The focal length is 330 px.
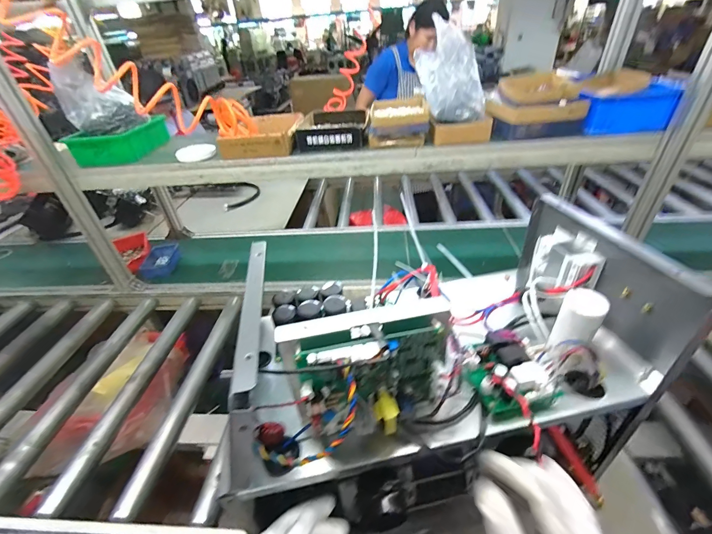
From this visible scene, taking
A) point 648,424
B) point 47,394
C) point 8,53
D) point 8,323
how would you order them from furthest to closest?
point 8,53
point 8,323
point 47,394
point 648,424

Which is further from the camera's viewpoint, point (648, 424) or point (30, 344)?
point (30, 344)

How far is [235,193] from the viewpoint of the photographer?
1.779m

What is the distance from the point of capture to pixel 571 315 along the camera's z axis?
0.396m

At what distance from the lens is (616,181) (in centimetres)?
165.4

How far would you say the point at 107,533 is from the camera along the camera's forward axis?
1.804 feet

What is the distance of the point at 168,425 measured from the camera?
0.720 metres

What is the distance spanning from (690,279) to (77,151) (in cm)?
121.7

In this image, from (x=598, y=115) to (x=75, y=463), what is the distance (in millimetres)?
1339

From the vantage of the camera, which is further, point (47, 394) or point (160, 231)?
point (160, 231)

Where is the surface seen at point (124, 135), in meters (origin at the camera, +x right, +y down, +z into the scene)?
(-0.631, -0.358, 0.892)

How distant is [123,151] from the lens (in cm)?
90.4

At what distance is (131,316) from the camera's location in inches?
40.35

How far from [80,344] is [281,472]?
0.990m

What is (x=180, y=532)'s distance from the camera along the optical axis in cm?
55.5

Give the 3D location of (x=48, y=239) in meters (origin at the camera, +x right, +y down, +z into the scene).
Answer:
(-1.425, -0.129, 1.516)

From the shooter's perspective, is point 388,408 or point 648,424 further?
point 648,424

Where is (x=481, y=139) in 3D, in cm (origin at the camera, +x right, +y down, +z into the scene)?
(30.2, -30.6, 78.8)

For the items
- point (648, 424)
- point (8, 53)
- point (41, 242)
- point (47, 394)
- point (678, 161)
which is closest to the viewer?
point (678, 161)

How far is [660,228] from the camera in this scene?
3.369ft

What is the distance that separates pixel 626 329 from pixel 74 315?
1.458 m

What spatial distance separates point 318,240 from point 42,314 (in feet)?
3.121

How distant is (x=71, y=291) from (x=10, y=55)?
3.029 feet
